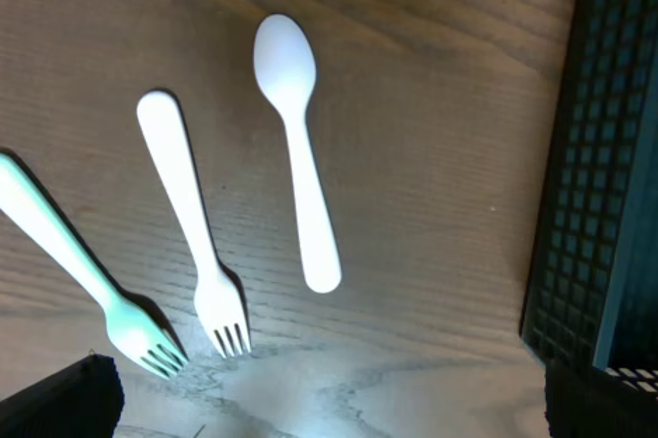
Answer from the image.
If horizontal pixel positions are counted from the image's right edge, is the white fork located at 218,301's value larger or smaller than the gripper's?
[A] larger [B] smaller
A
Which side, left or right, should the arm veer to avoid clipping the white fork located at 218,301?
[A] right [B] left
A
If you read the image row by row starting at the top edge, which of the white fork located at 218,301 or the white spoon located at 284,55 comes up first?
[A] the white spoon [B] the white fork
A
